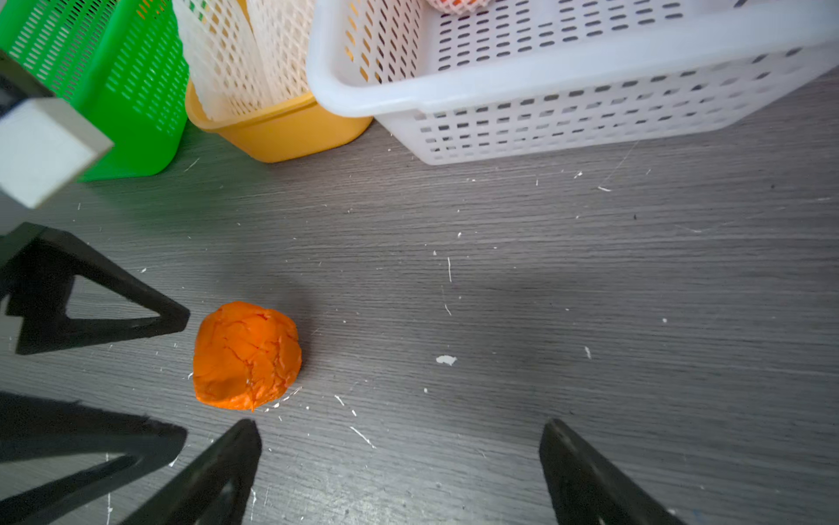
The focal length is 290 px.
gripper lateral delta to the white basket seen at (x=520, y=77)	4.1cm right.
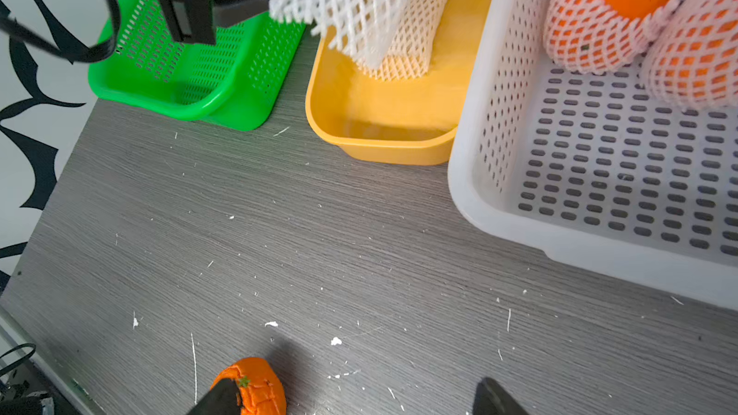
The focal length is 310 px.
gripper lateral delta to the yellow plastic tub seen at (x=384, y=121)	2.3cm right.
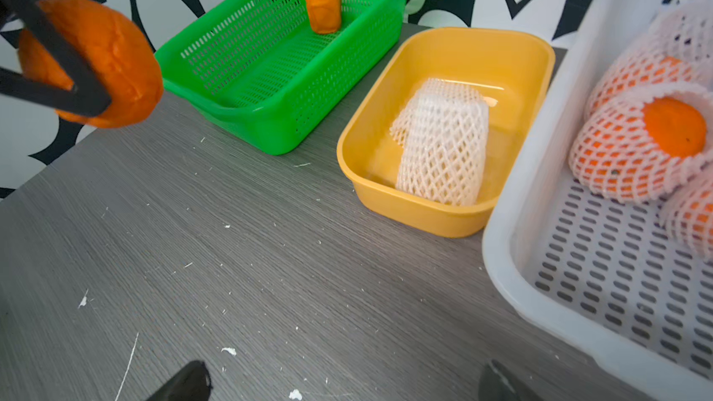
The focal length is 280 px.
gripper lateral delta to the yellow plastic tub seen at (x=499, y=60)	18.0cm right.
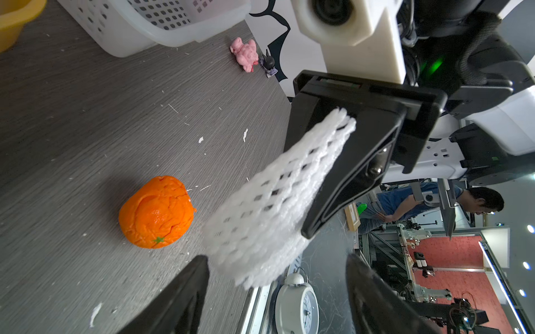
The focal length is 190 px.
gripper lateral delta to the white basket seen at (x=112, y=16)	14.4cm left.
